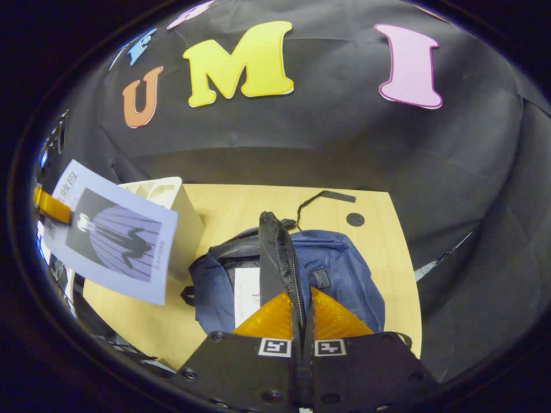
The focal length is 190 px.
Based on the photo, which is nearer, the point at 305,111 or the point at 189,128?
the point at 305,111

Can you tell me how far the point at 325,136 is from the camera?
1.552 ft

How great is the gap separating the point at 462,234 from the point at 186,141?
1.192 m

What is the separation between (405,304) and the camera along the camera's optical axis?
0.290 meters

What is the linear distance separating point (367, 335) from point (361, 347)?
1.0cm

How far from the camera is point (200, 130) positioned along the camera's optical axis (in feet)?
1.866

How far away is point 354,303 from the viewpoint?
0.288m

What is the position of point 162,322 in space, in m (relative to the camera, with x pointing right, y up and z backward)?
(-0.306, -0.316, -0.324)

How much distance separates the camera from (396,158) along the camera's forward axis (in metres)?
0.454

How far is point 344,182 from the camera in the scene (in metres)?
0.594

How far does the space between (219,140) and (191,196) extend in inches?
11.24

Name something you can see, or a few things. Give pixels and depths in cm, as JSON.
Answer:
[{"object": "white bookshelf", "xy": [186, 221], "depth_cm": 46.6}, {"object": "black strap", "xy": [340, 197], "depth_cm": 59.0}, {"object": "schoolbag", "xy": [338, 269], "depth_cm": 35.8}, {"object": "white book", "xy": [247, 292], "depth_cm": 34.2}]

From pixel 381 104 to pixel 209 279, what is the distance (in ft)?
2.028

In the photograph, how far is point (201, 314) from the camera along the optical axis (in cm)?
32.0

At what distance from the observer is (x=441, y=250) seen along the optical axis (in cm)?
61.1

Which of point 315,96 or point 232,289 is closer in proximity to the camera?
point 232,289

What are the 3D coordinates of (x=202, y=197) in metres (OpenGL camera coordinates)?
(-0.282, 0.047, -0.698)

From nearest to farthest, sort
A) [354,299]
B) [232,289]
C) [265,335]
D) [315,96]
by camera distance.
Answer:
[265,335], [354,299], [232,289], [315,96]
